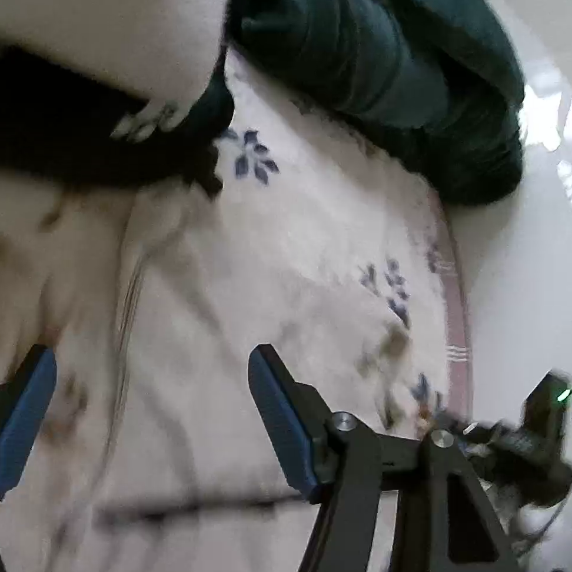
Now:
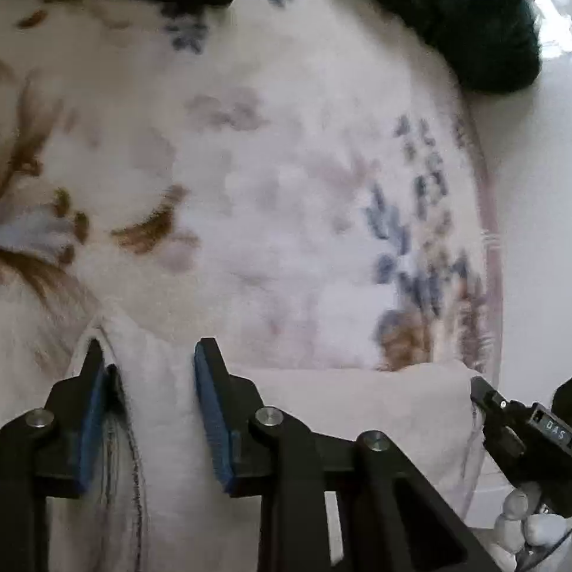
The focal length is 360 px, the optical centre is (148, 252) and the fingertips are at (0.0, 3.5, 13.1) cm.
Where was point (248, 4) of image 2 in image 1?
[235, 187]
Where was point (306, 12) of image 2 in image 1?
[289, 181]
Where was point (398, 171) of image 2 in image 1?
[365, 315]
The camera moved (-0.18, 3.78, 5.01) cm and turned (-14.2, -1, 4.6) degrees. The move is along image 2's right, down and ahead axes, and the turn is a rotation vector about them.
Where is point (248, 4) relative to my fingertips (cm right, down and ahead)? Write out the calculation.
In image 1: (235, 187)
Lens distortion: too large to triangulate
Depth by eye ≈ 16.8 cm
Right of the camera ≈ 5.8 cm
Down from the camera ≈ -14.5 cm
Offset = (right, down, depth) − fingertips = (5.8, -14.5, 16.8) − (0.0, 3.5, 13.1) = (5.8, -18.0, 3.7) cm
Between the fingers? no
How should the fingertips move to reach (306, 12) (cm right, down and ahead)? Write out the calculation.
In image 1: (289, 181)
Lens distortion: too large to triangulate
Depth by eye ≈ 19.4 cm
Right of the camera ≈ 11.2 cm
Down from the camera ≈ -16.9 cm
Offset = (right, down, depth) − fingertips = (11.2, -16.9, 19.4) − (0.0, 3.5, 13.1) = (11.2, -20.4, 6.3) cm
Between the fingers? no
